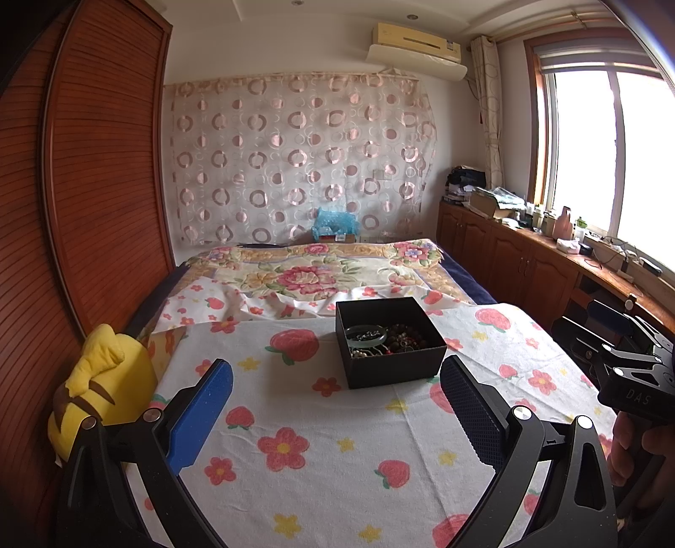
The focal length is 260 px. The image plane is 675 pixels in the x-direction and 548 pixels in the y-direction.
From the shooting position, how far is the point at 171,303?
0.82 meters

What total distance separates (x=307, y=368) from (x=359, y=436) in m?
0.13

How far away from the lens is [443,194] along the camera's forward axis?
217.6 centimetres

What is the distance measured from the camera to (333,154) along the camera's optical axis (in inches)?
75.30

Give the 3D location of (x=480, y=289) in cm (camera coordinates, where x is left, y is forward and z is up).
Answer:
(-70.0, 112.9, -1.2)

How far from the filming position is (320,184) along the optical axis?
6.643ft

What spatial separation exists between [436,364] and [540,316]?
1362 millimetres

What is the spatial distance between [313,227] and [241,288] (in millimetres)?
1209

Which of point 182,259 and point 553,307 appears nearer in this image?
point 553,307

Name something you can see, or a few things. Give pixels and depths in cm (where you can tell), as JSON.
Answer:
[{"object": "strawberry-print cloth", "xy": [319, 426], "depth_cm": 26.4}, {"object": "black box", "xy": [391, 348]}, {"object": "yellow plush toy", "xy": [105, 391]}]

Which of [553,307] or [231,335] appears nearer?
[231,335]

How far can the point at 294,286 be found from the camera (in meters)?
1.13

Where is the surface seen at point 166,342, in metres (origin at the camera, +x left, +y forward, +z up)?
(0.380, 0.479, -0.124)

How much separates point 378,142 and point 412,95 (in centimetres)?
57.0

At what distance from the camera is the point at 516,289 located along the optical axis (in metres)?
1.37

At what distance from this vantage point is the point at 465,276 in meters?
1.23

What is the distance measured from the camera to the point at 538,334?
0.39m

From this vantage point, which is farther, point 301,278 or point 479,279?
point 479,279
